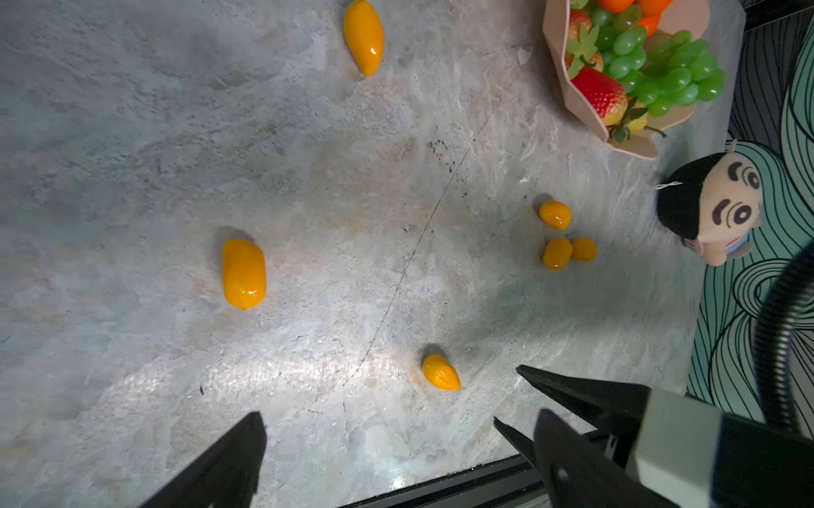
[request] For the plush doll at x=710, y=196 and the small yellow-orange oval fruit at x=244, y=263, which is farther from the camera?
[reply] It would be the plush doll.
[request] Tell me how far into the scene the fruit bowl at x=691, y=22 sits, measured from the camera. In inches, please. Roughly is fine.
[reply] Roughly 12 inches from the viewpoint.
